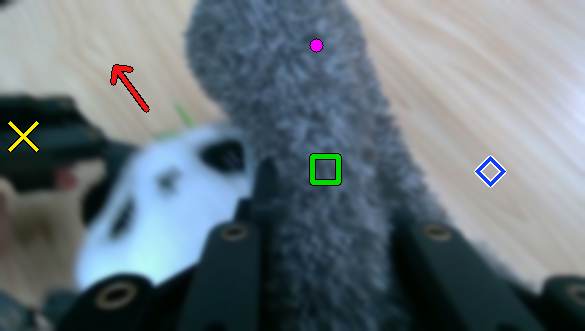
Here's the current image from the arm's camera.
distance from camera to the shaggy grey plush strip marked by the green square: 7.9 cm
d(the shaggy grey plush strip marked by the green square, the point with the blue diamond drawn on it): 17.4 cm
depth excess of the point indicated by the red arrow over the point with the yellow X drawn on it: 11.4 cm
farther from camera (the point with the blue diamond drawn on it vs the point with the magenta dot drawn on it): The point with the blue diamond drawn on it
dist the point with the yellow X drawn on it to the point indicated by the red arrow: 13.4 cm
